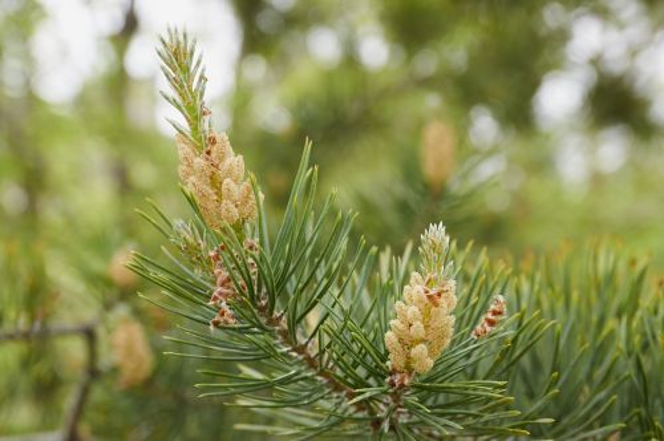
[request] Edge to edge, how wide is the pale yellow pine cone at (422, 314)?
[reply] 2.0 cm
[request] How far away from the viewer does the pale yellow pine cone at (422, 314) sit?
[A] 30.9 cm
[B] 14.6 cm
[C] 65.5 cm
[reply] A
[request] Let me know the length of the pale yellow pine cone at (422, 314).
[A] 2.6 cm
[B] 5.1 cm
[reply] B
